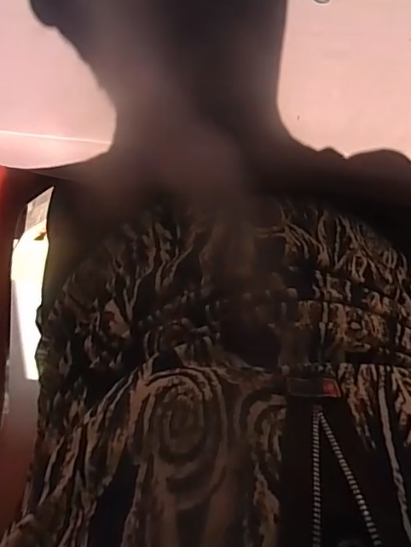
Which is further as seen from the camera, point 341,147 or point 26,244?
point 26,244

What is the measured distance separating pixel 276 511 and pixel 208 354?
0.09 metres

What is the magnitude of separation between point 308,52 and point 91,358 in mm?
245

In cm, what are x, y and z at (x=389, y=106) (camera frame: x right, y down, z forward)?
(12.7, -11.6, 31.3)

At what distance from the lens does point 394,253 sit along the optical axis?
1.247 ft

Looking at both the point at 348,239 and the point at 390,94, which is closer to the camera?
the point at 390,94

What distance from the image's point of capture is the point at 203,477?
222 mm

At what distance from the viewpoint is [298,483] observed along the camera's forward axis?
8.52 inches

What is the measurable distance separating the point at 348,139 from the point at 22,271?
391mm

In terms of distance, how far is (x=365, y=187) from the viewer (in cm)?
39.8

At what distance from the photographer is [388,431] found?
0.24 m

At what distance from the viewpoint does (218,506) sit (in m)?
0.21

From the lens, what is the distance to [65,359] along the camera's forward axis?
1.191 feet

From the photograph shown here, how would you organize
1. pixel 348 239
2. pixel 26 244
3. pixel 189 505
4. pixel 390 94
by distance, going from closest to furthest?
pixel 189 505 → pixel 390 94 → pixel 348 239 → pixel 26 244

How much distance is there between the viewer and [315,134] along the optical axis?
315 millimetres

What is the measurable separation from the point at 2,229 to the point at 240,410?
8.60 inches

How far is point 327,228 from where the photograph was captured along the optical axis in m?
0.35

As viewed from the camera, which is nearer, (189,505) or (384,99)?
(189,505)

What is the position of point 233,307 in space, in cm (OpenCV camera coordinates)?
(1.7, 1.6, 29.7)

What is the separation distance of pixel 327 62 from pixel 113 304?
0.22 m

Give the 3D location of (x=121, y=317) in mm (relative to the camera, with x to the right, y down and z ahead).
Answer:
(-54, 24, 333)

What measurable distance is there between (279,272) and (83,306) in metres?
0.15

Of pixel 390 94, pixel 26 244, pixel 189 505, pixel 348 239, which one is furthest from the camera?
pixel 26 244
